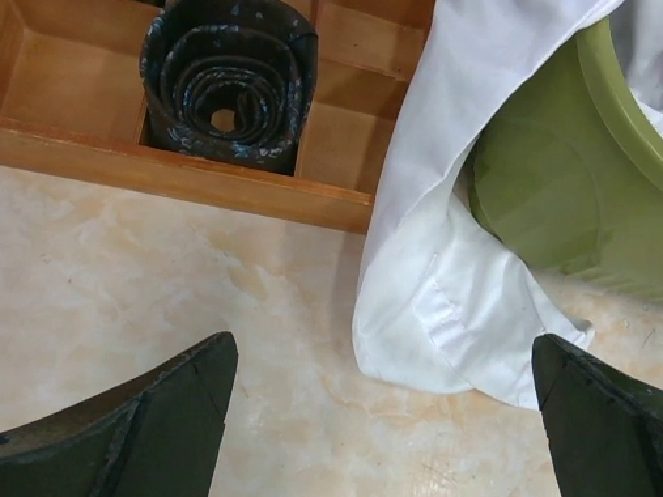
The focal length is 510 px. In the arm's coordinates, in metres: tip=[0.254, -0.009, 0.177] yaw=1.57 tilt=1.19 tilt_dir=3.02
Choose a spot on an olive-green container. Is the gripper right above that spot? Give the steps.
Olive-green container: at (579, 186)
Going straight down, the gripper lands at: (310, 394)
Offset right in the picture ~ 0.113 m
Offset up in the picture ~ 0.093 m
Picture right, in the arm's axes = (cos(yaw), sin(yaw)) = (cos(1.57), sin(1.57)) = (0.001, 1.000)
Picture up, in the arm's axes = (-sin(yaw), cos(yaw)) = (-1.000, 0.001)
Move = offset right * picture right + offset up * picture up = 0.113 * (0.001, 1.000) + 0.093 * (-1.000, 0.001) = (-0.093, 0.113) m
Goal = tip + move = (0.254, -0.009) + (-0.093, 0.113) = (0.161, 0.104) m
Distance to move = sqrt((-0.093)**2 + 0.113**2) = 0.146 m
Lined up (within 0.02 m)? 0.146 >= 0.02, so no
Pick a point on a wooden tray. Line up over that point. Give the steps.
Wooden tray: at (51, 103)
Going straight down, the gripper lands at: (310, 394)
Offset right in the picture ~ -0.160 m
Offset up in the picture ~ 0.161 m
Picture right, in the arm's axes = (cos(yaw), sin(yaw)) = (cos(1.57), sin(1.57)) = (0.001, 1.000)
Picture up, in the arm's axes = (-sin(yaw), cos(yaw)) = (-1.000, 0.001)
Move = offset right * picture right + offset up * picture up = -0.160 * (0.001, 1.000) + 0.161 * (-1.000, 0.001) = (-0.161, -0.160) m
Goal = tip + move = (0.254, -0.009) + (-0.161, -0.160) = (0.093, -0.169) m
Distance to move = sqrt((-0.161)**2 + (-0.160)**2) = 0.227 m
Lined up before moving (within 0.02 m)? 0.227 >= 0.02, so no
